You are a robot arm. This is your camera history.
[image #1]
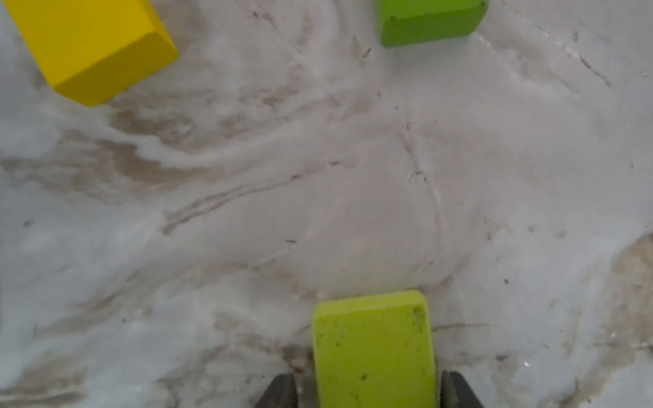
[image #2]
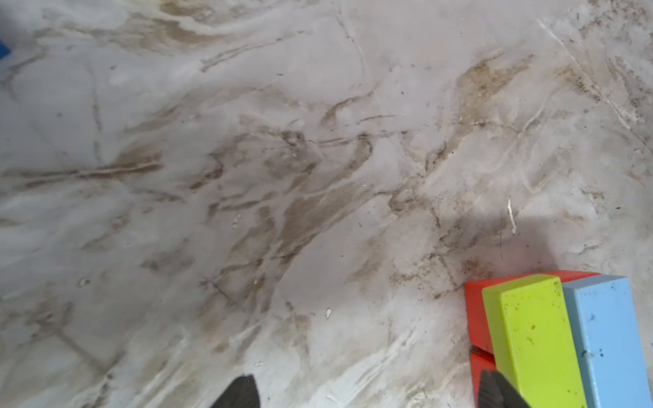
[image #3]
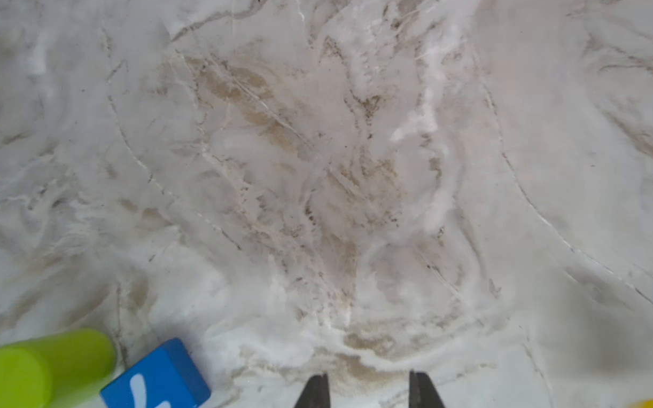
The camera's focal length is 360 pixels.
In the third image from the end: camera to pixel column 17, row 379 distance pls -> 113 millimeters
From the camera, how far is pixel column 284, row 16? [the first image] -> 112 millimeters
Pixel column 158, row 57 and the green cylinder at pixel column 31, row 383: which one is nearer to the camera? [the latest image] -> the green cylinder at pixel column 31, row 383
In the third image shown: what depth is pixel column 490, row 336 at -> 164 millimeters
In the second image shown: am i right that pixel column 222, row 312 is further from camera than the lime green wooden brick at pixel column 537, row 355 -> yes
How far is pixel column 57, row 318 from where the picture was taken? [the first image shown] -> 113 millimeters
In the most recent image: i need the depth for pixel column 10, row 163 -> 200 millimeters
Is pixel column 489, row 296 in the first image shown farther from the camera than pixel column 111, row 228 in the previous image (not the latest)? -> no
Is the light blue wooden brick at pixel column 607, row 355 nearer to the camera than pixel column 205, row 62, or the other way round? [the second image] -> the light blue wooden brick at pixel column 607, row 355
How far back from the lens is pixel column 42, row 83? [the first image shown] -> 116 millimeters
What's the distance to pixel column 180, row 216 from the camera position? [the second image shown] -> 174 millimeters
